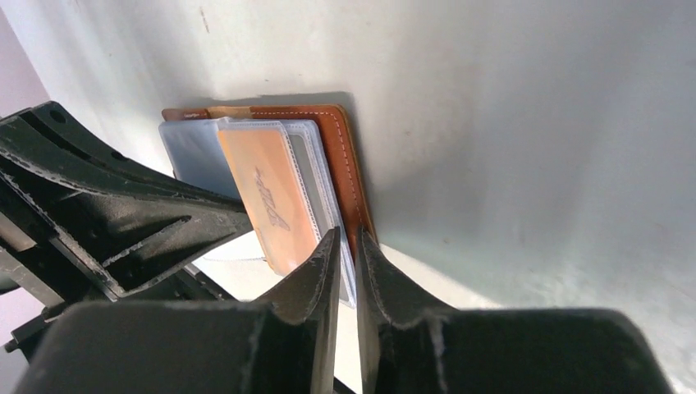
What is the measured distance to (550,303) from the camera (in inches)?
4.31

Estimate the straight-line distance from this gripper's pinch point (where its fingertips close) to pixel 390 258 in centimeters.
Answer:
2.1

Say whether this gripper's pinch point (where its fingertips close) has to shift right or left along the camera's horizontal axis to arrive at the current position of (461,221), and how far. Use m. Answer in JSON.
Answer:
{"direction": "right", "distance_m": 0.039}

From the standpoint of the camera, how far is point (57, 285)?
17.4cm

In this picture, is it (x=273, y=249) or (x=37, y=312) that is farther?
(x=37, y=312)

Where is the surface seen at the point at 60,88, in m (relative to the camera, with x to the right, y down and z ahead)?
(-0.351, -0.132, 0.423)

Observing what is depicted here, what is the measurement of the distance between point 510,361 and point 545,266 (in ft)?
0.286

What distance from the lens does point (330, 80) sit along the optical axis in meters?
0.129

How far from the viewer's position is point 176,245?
0.661ft

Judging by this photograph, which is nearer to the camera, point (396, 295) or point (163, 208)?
point (396, 295)

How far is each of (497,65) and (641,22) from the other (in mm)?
29

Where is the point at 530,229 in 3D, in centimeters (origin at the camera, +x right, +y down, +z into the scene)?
(5.2, 0.9, 10.3)

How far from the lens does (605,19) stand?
71mm

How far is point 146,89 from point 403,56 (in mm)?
217

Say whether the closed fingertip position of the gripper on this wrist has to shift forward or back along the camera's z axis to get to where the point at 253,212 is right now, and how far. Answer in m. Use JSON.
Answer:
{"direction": "forward", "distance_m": 0.039}

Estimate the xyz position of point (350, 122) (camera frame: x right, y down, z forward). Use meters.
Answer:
(0.000, -0.028, 0.132)

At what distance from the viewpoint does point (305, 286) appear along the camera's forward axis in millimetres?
87

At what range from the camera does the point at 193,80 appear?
7.73 inches

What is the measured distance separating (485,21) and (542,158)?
3.7 centimetres

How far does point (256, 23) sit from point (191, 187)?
0.100m

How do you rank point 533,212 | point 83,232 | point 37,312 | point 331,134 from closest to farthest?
point 533,212
point 331,134
point 83,232
point 37,312

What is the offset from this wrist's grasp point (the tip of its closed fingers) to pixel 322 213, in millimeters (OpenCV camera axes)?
(-11, -10, 5)

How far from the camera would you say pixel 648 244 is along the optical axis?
0.084 meters

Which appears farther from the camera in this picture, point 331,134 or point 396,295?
point 331,134

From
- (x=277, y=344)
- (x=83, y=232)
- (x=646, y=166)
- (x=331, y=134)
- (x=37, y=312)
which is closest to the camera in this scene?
(x=277, y=344)

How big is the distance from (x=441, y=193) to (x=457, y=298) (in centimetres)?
4.5

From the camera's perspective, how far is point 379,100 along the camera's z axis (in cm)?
11.8
